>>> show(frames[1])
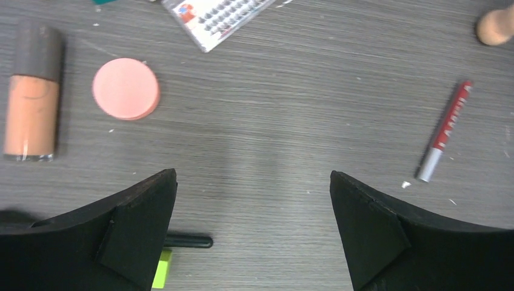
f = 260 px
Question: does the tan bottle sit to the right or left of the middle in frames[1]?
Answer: left

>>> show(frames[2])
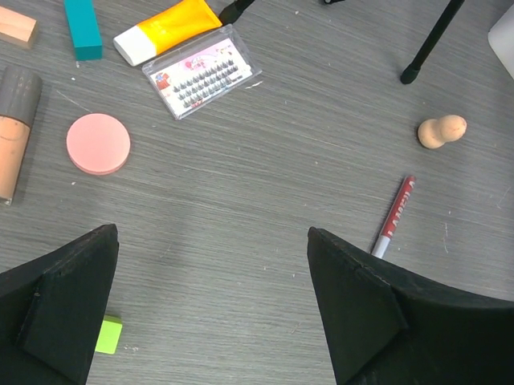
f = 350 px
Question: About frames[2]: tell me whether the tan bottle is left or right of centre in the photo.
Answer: left

